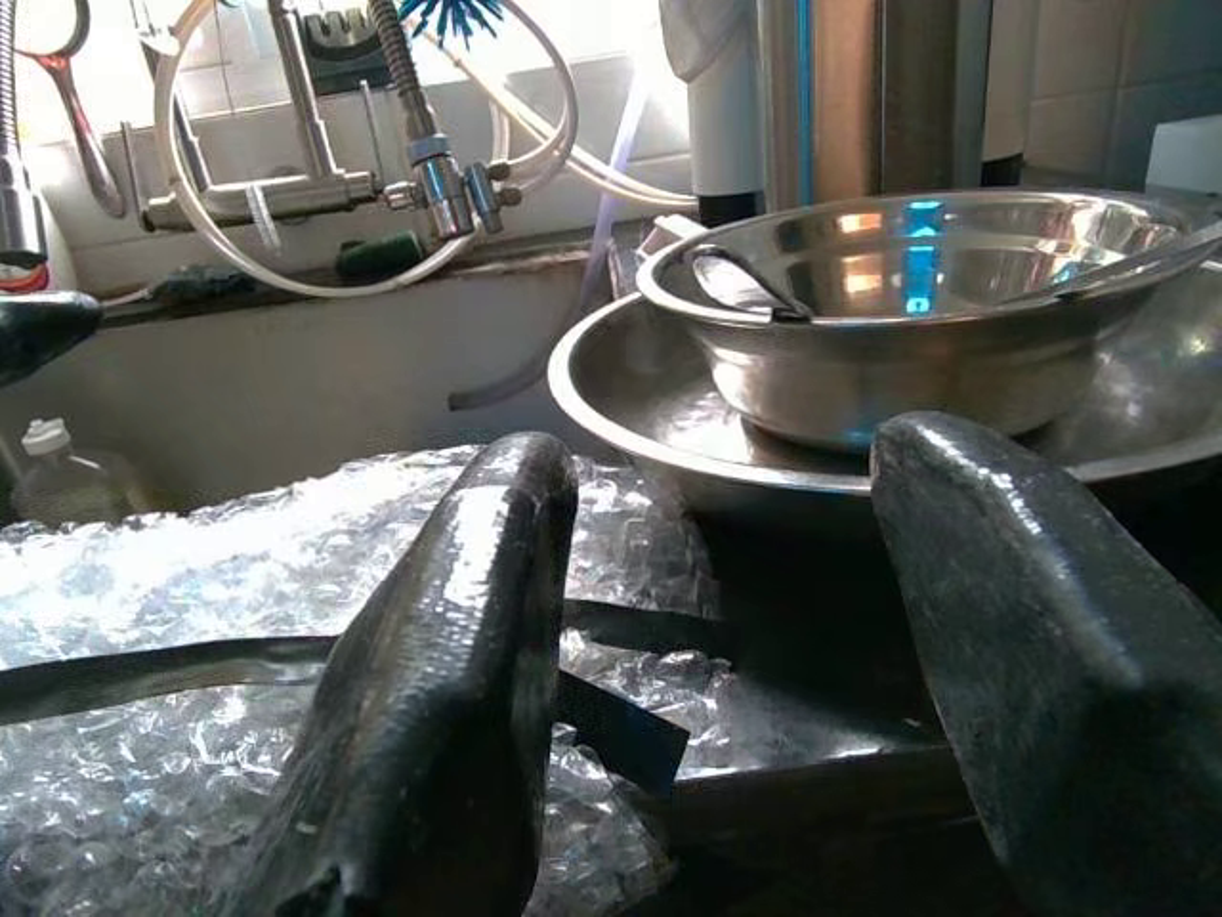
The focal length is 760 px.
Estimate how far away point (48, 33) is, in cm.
53.1
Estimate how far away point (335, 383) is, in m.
0.571
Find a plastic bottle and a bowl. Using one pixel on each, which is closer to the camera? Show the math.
Plastic bottle: at (69, 486), depth ≈ 54.8 cm
Bowl: at (808, 342), depth ≈ 17.8 cm
Comparison: 17.8 < 54.8
Closer: bowl
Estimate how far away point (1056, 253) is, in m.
0.208
